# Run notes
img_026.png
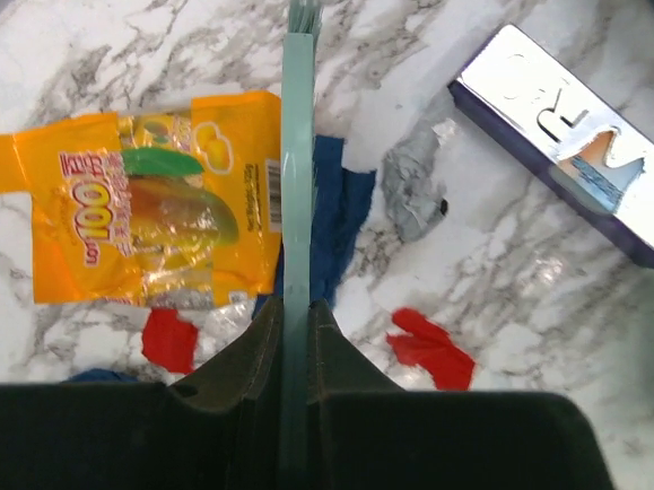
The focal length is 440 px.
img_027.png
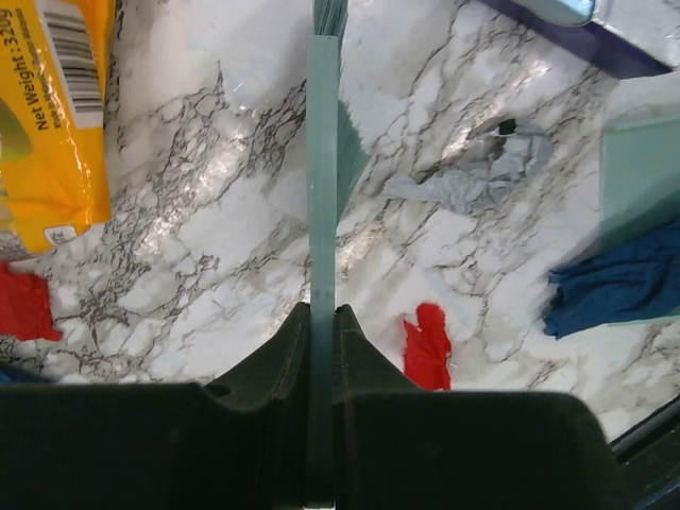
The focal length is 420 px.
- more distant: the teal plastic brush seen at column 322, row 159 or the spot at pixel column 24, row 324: The spot at pixel column 24, row 324
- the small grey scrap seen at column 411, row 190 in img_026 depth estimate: 13.0 inches
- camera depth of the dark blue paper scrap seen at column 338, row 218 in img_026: 12.8 inches
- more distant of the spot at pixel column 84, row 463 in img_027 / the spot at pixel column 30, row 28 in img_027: The spot at pixel column 30, row 28 in img_027
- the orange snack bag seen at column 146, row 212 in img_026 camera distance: 11.3 inches
